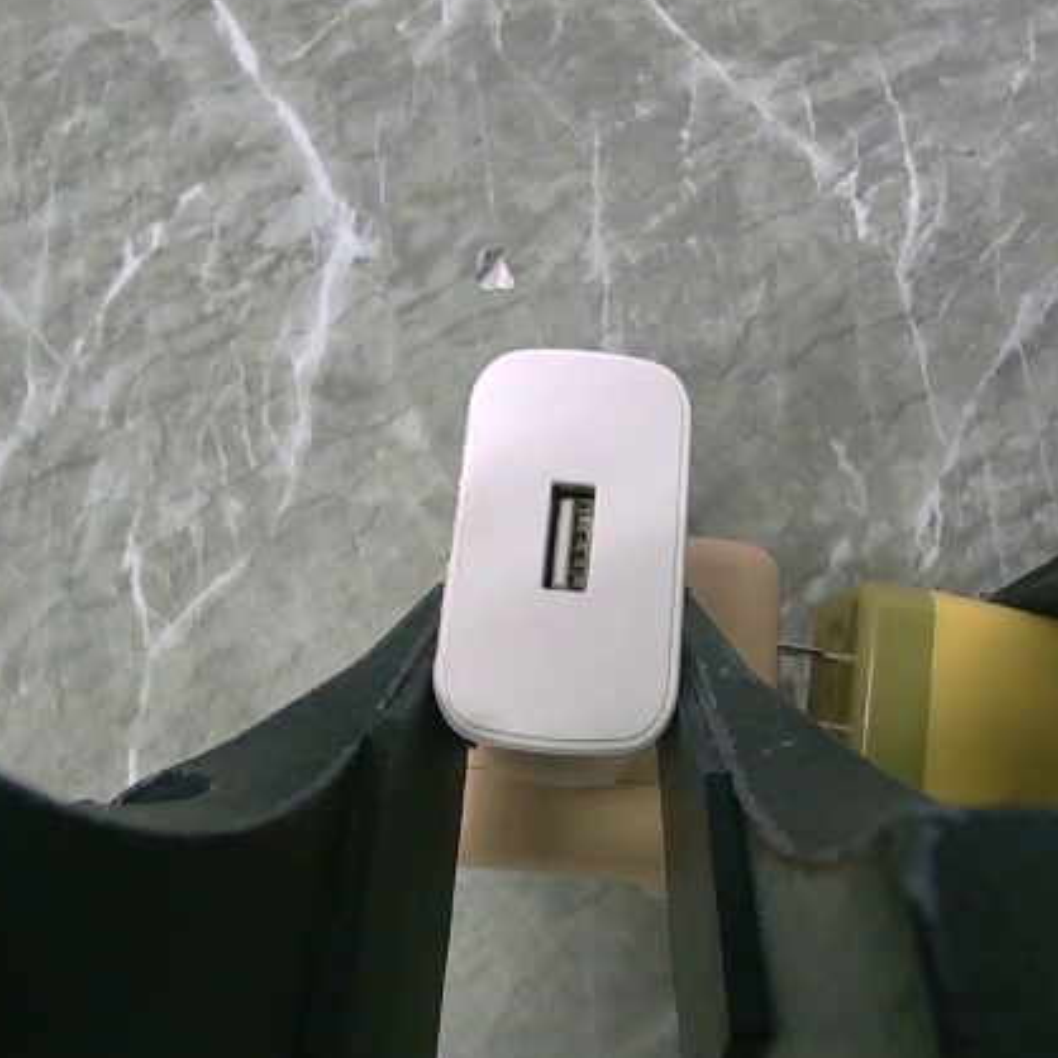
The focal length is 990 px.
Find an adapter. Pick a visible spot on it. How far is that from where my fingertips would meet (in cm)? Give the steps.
Where the fingertips would meet: at (572, 610), depth ≈ 14.9 cm
Adapter: at (560, 613), depth ≈ 10.9 cm
Forward = object depth - fingertip depth = 10.9 - 14.9 = -4.0 cm
Right of the fingertips ≈ 0.0 cm
Down from the fingertips ≈ -0.4 cm
Distance = sqrt(forward^2 + right^2 + down^2) = sqrt((-4.0)^2 + 0.0^2 + (-0.4)^2) = 4.0 cm
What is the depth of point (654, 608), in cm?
11.0
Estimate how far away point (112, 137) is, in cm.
27.1
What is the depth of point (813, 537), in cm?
23.1
